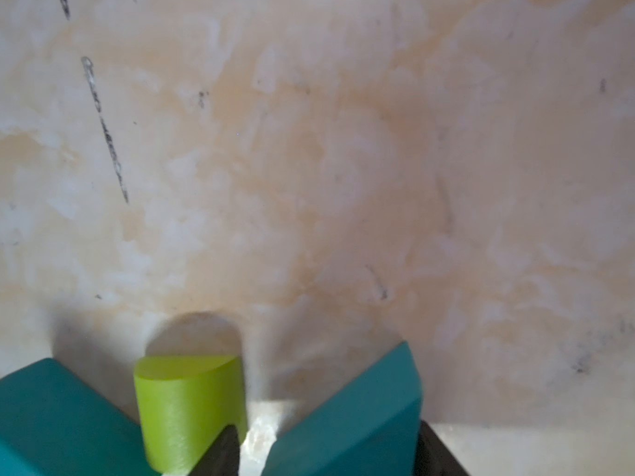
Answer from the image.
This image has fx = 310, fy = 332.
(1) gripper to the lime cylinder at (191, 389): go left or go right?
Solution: left
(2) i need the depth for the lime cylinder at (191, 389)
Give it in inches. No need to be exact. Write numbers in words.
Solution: four inches
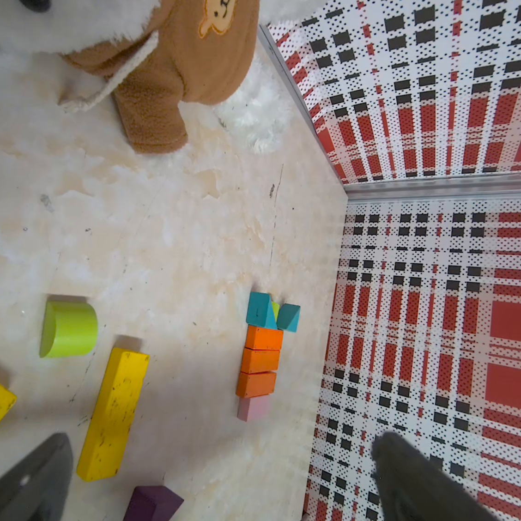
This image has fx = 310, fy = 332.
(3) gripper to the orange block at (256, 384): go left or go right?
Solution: right
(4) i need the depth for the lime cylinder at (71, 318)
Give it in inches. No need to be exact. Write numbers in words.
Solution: eight inches
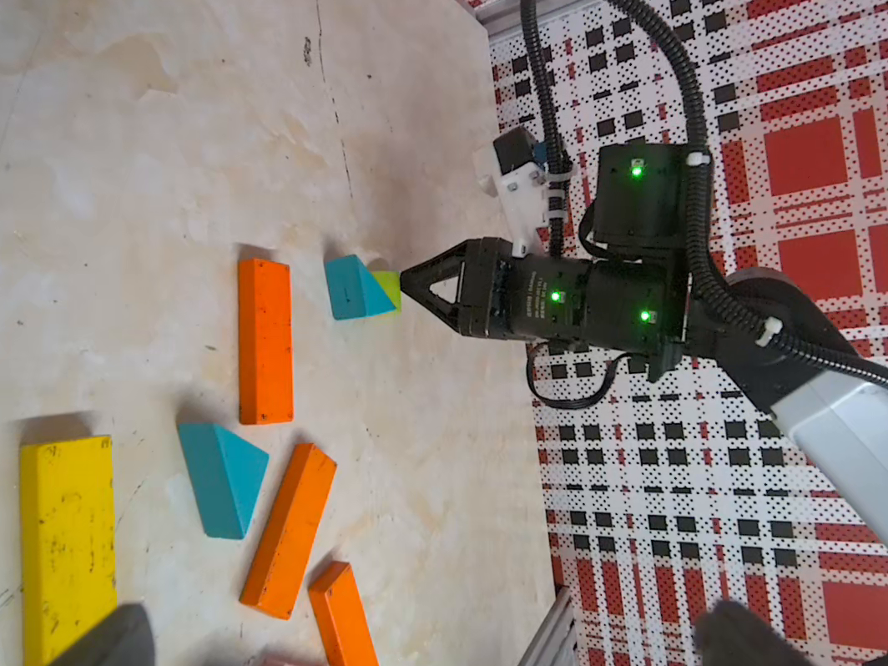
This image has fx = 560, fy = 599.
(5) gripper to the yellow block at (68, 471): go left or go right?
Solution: left
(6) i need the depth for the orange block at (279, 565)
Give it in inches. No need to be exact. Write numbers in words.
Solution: twelve inches
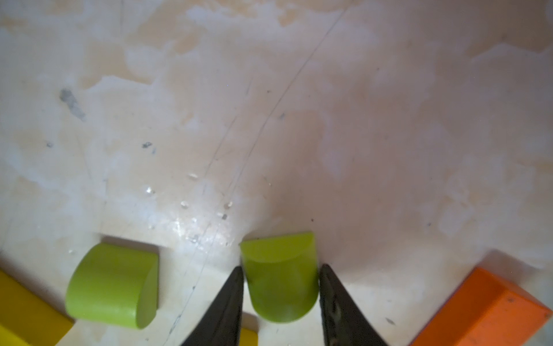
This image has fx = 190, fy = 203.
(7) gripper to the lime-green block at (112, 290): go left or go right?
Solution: left
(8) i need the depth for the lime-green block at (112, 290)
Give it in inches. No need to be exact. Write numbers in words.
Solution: three inches
